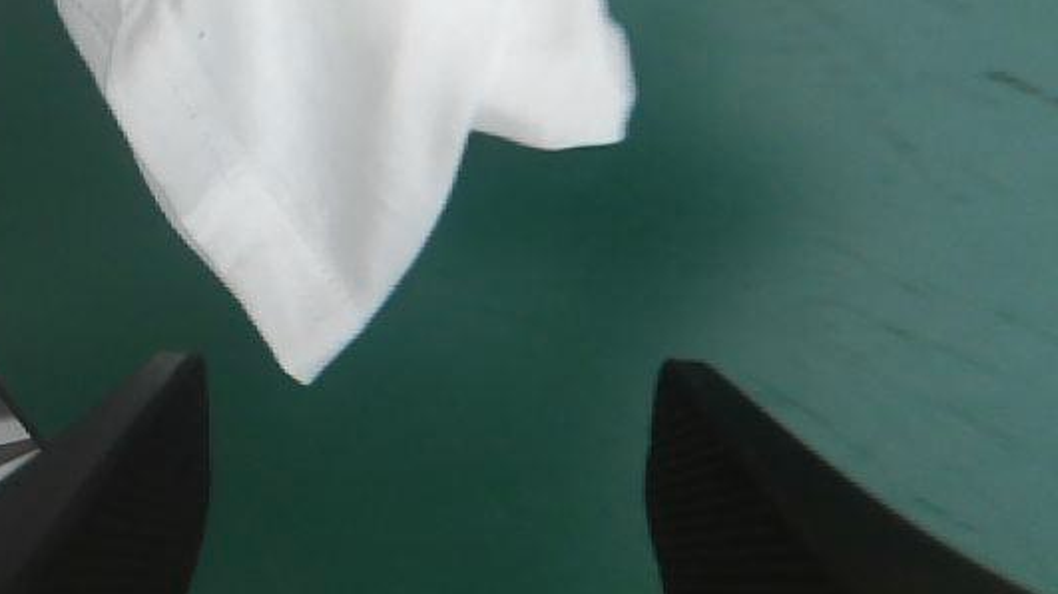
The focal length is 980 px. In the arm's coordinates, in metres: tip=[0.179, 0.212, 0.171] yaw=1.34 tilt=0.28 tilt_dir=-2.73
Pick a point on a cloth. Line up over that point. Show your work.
Cloth: pixel (303, 20)
Going straight down, the gripper lands at: (495, 259)
Gap right in the image ≈ -0.037 m
Gap up in the image ≈ 0.050 m
Image right, in the arm's axes = (cos(yaw), sin(yaw)) = (cos(1.34), sin(1.34)) = (0.229, 0.973)
Image up, in the arm's axes = (-sin(yaw), cos(yaw)) = (-0.973, 0.229)
Move = gap right × image right + gap up × image up = -0.037 × (0.229, 0.973) + 0.050 × (-0.973, 0.229) = (-0.057, -0.025) m
Target = tip + move = (0.179, 0.212) + (-0.057, -0.025) = (0.122, 0.187) m
Distance to move = √((-0.057)² + (-0.025)²) = 0.062 m
Already lined up (within 0.02 m)? 0.062 ≥ 0.02, so no
